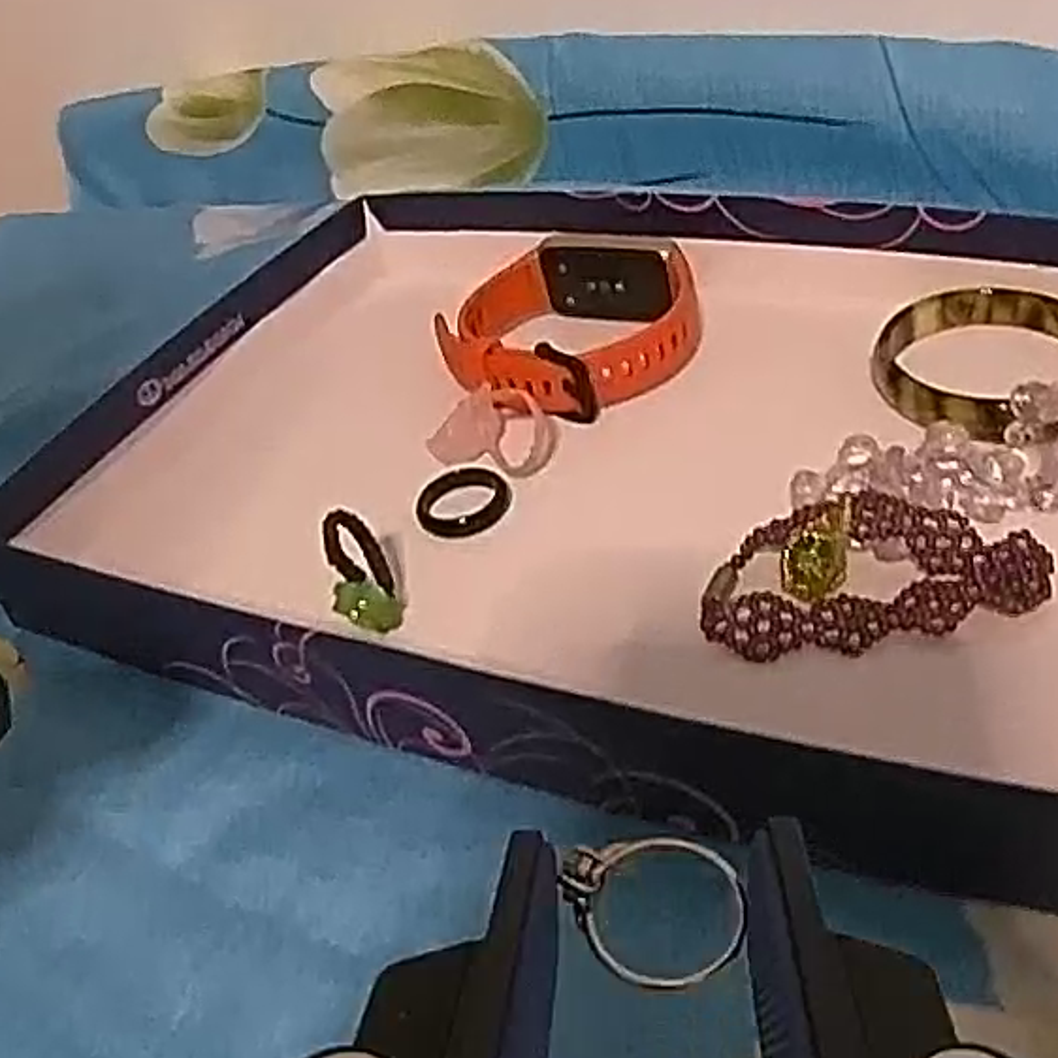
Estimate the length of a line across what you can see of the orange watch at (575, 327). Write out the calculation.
Real size: about 6.9 cm
Opposite edges: (463, 385), (687, 270)
Size in the image = sqrt((687 - 463)^2 + (385 - 270)^2) = 252 px
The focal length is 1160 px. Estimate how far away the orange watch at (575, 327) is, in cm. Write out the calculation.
Distance = focal length * real size / size in the image = 1160 * 6.9 / 252 = 31.8 cm
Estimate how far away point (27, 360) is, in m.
0.387
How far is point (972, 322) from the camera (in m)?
0.298
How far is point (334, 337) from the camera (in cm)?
34.8
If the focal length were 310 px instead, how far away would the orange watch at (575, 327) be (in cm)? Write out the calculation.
Distance = focal length * real size / size in the image = 310 * 6.9 / 252 = 8.5 cm
